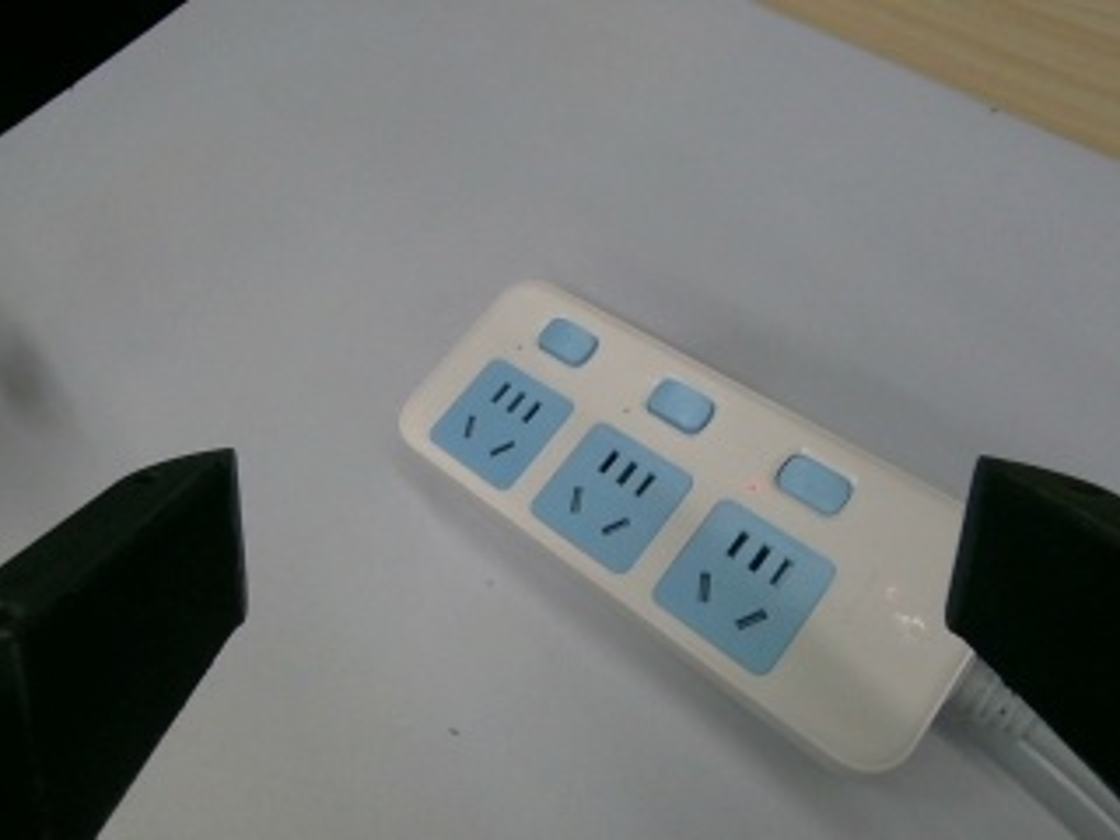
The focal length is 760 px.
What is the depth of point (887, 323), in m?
0.244
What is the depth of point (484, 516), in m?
0.250
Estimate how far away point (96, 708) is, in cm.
6.5
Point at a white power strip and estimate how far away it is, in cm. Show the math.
Pixel: (761, 540)
Edges: (469, 335), (958, 680)
Apparent size = √((958 − 469)² + (680 − 335)²) = 598 px
Real size ≈ 16.3 cm
Depth = focal length × real size ÷ apparent size = 760 × 16.3 ÷ 598 = 20.7 cm
